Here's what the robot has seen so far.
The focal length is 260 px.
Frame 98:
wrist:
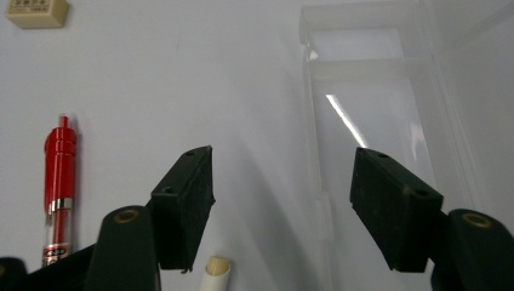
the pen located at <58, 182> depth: 14.4 cm
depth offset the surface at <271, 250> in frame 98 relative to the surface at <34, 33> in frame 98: -5.4 cm
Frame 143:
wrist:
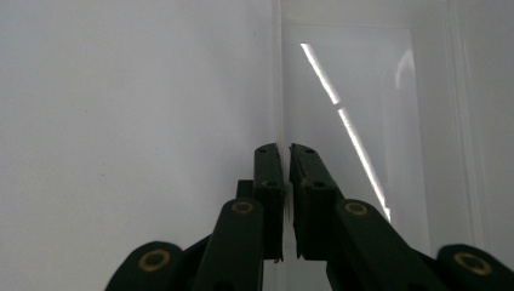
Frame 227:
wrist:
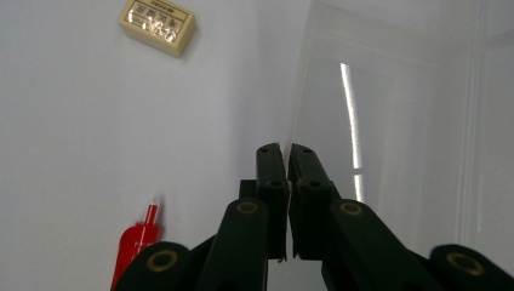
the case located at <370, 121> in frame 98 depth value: 15.7 cm
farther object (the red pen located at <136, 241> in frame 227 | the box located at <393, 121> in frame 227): The box
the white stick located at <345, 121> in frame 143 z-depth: 10.8 cm
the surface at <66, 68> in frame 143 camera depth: 11.3 cm
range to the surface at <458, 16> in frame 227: 17.6 cm
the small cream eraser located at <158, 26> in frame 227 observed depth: 13.4 cm
